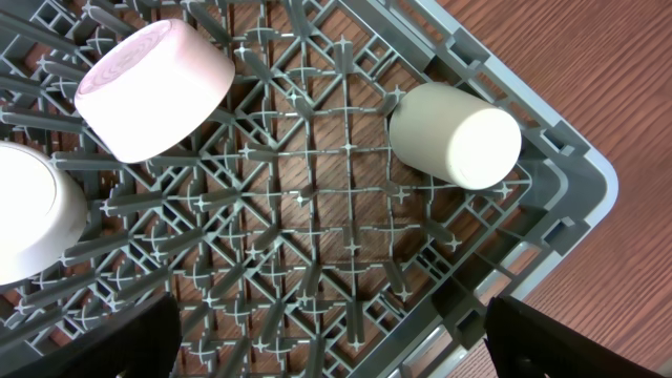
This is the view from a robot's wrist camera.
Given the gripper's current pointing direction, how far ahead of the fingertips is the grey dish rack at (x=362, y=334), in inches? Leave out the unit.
5.5
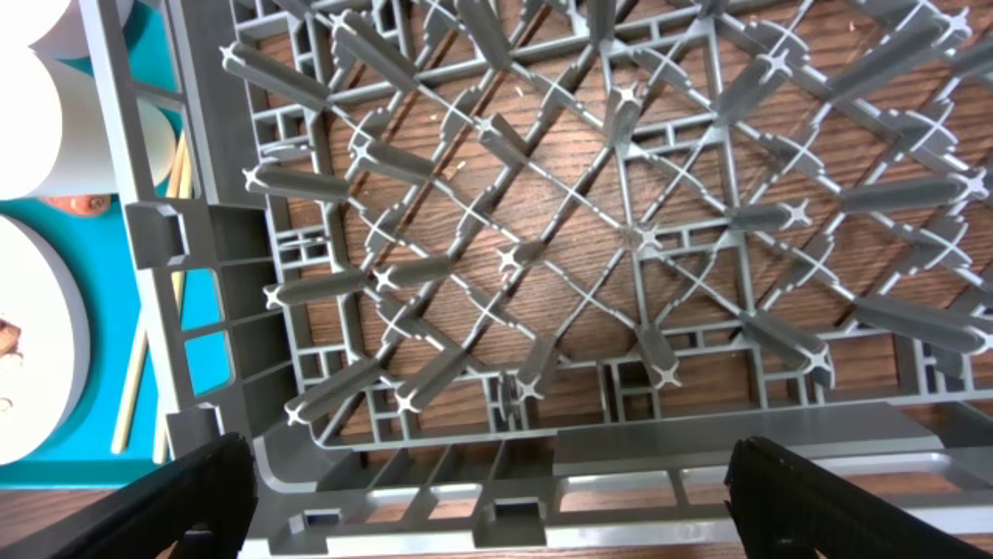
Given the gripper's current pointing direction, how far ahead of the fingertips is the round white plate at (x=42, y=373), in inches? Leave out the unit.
8.6
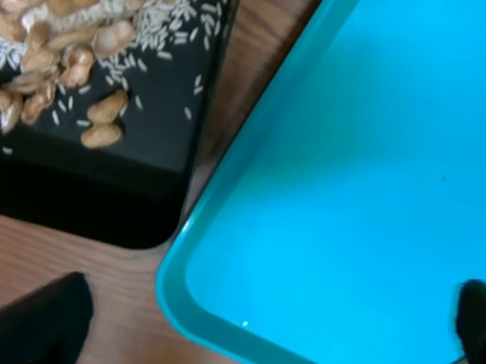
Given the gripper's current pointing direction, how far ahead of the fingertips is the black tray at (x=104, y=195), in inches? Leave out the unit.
4.8
